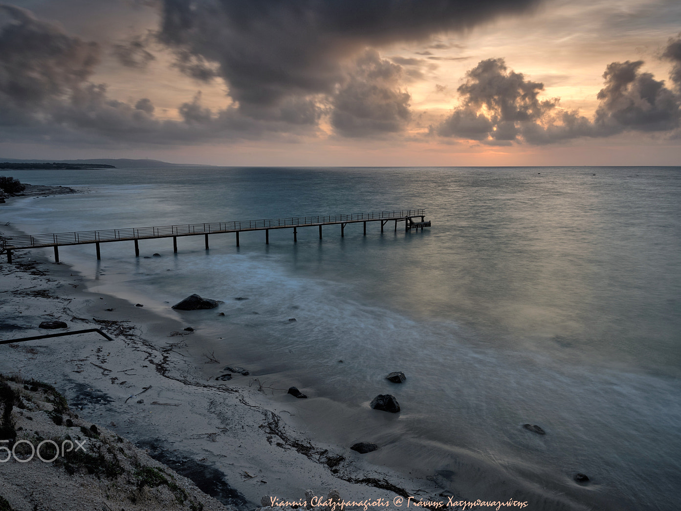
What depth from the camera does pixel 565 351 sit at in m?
20.0

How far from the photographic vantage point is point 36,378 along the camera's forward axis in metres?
13.0

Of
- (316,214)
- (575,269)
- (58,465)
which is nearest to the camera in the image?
(58,465)

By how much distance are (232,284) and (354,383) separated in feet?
55.3

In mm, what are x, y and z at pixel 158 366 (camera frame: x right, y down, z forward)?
(-7195, 4391, 16130)

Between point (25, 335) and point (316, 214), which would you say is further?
point (316, 214)

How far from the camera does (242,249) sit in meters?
44.4

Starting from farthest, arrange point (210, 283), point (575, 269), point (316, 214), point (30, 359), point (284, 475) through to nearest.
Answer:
point (316, 214)
point (575, 269)
point (210, 283)
point (30, 359)
point (284, 475)

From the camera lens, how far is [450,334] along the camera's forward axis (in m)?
21.9

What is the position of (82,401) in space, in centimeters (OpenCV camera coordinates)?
(-765, 434, 1219)

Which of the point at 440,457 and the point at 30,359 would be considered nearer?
the point at 440,457

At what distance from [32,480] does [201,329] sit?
48.9 feet

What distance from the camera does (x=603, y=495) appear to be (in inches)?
435

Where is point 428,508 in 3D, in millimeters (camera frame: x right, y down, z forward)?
(2220, 6332, 9898)

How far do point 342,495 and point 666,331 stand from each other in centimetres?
2323

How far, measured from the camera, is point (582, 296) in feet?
95.3

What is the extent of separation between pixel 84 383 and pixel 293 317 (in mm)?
11866

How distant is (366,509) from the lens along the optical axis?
935 cm

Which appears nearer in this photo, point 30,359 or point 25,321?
point 30,359

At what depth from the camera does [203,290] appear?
1126 inches

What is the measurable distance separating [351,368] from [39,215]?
222ft

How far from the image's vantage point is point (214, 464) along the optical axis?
10.2 metres

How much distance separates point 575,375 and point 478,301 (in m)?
10.5
